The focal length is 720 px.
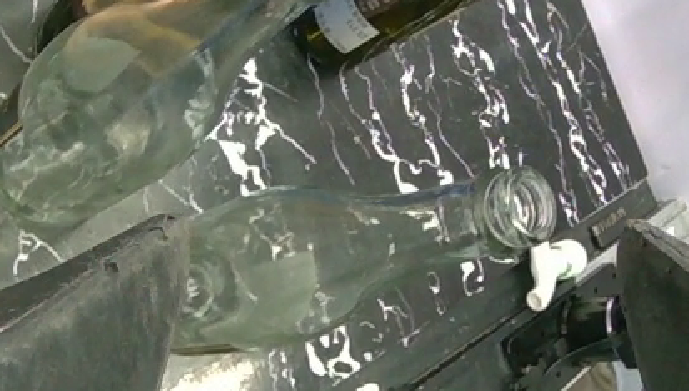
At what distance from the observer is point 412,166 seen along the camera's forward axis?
62.8 centimetres

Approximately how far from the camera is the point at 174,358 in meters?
0.48

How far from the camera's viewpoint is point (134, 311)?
12.4 cm

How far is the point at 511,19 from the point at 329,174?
0.32 meters

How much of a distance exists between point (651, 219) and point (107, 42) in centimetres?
72.4

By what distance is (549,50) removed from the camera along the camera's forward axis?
2.583 ft

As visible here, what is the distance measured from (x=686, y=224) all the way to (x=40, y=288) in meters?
0.90

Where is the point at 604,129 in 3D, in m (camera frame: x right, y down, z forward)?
(0.307, -0.077, 0.820)

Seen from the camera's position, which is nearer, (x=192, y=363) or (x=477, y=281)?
(x=192, y=363)

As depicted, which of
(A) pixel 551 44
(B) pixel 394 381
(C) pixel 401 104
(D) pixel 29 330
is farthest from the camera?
(A) pixel 551 44

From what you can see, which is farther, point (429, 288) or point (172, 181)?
point (429, 288)

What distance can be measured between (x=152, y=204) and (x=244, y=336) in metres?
0.15

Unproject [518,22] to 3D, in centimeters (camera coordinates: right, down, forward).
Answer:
(19.1, -18.9, 76.4)

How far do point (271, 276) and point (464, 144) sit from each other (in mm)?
375

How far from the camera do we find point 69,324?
0.10 m

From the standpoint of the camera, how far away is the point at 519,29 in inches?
29.93

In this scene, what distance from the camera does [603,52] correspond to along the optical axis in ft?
2.79

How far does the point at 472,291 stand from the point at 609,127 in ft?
1.04

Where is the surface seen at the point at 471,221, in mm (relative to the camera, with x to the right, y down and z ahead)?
(46, 9, 256)

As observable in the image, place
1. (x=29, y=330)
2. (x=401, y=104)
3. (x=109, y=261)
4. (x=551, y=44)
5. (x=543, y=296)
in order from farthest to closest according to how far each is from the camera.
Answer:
(x=551, y=44) → (x=543, y=296) → (x=401, y=104) → (x=109, y=261) → (x=29, y=330)

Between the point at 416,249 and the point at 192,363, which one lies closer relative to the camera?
the point at 416,249

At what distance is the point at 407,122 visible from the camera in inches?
24.96

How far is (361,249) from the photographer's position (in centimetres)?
30.5
